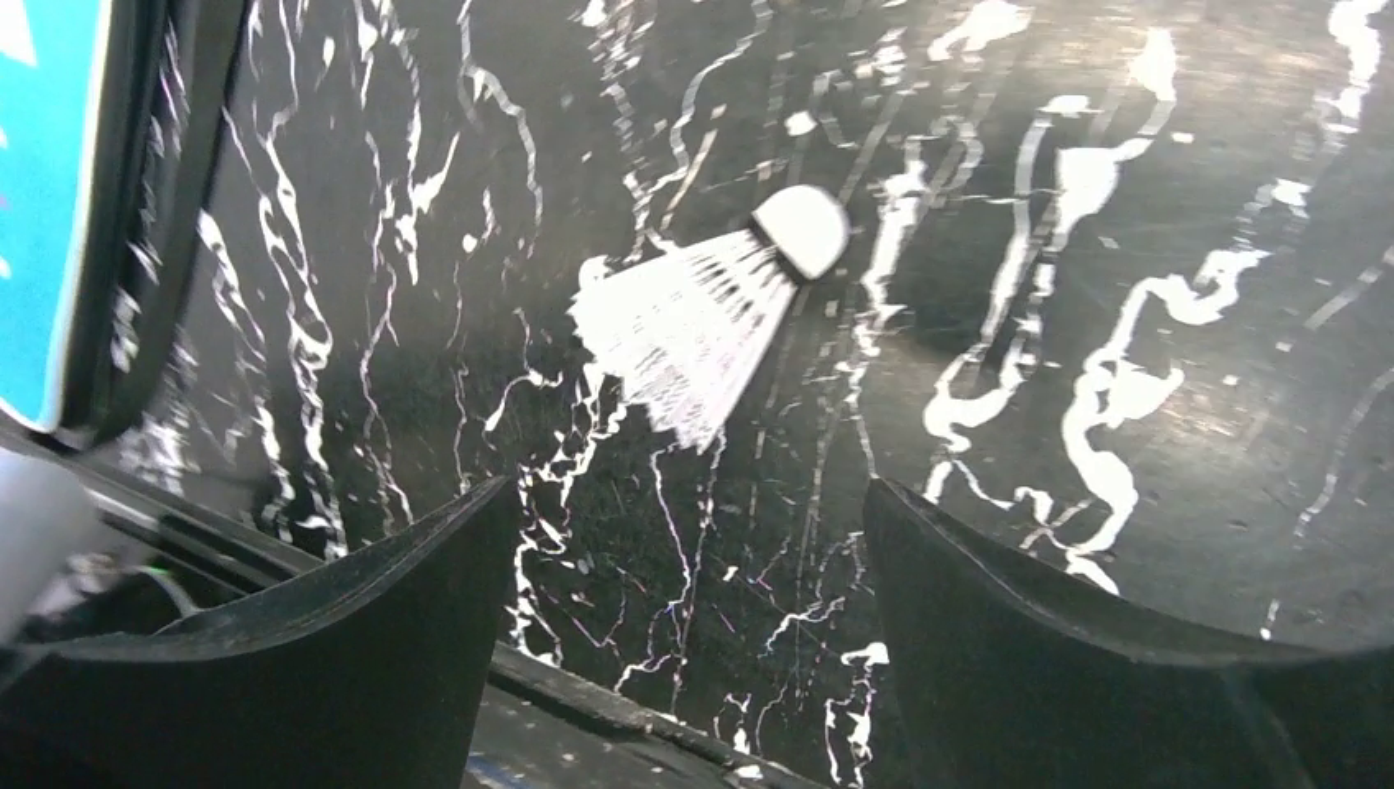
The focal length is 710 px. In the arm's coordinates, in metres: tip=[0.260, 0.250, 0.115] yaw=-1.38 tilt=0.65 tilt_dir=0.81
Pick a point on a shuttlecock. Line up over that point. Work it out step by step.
Shuttlecock: at (674, 319)
Going straight down, the gripper lands at: (816, 367)
Gap right in the image: about -0.052 m
Gap up in the image: about 0.011 m
Image right, in the arm's axes = (cos(yaw), sin(yaw)) = (cos(-1.38), sin(-1.38)) = (0.190, -0.982)
Image up, in the arm's axes = (-sin(yaw), cos(yaw)) = (0.982, 0.190)
Move = gap right * image right + gap up * image up = -0.052 * (0.190, -0.982) + 0.011 * (0.982, 0.190) = (0.001, 0.053) m
Goal = tip + move = (0.260, 0.250) + (0.001, 0.053) = (0.261, 0.303) m
Distance to move = sqrt(0.001^2 + 0.053^2) = 0.053 m
Lined up before the move (within 0.02 m)? 0.053 >= 0.02, so no
